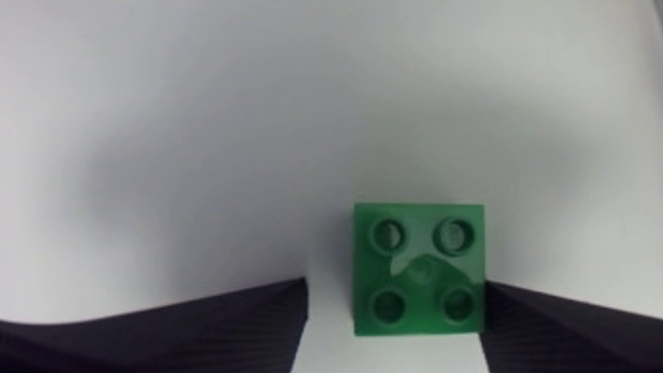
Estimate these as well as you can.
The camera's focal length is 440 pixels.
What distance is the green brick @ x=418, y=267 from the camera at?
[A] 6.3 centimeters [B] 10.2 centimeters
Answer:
B
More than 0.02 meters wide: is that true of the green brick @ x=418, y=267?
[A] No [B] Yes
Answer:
B
